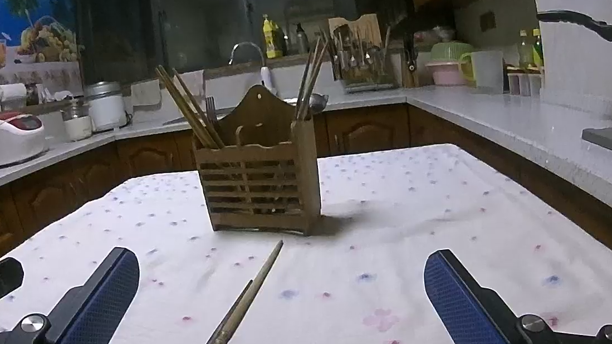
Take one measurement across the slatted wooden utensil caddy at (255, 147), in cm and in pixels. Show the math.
Real size: about 18.9 cm
Edge pixels: (250, 89), (262, 229)
Apparent size = sqrt((262 - 250)^2 + (229 - 89)^2) = 141 px
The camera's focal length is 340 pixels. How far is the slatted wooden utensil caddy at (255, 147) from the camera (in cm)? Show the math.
Distance from the camera = focal length * real size / apparent size = 340 * 18.9 / 141 = 45.6 cm
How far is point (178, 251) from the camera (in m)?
0.407
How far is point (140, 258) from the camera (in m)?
0.393
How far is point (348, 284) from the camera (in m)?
0.294
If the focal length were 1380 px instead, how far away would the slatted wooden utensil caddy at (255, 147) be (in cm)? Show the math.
Distance from the camera = focal length * real size / apparent size = 1380 * 18.9 / 141 = 185.0 cm
